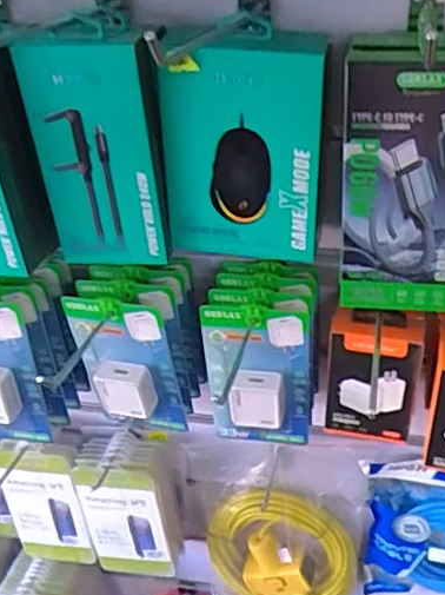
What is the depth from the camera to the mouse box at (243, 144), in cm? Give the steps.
Opposite edges: (245, 31), (245, 258)
True size across the line of sight: about 16.9 cm
Apparent size = 258 - 31 = 227 px
Focal length: about 660 px
Distance = focal length * true size / apparent size = 660 * 16.9 / 227 = 49.1 cm
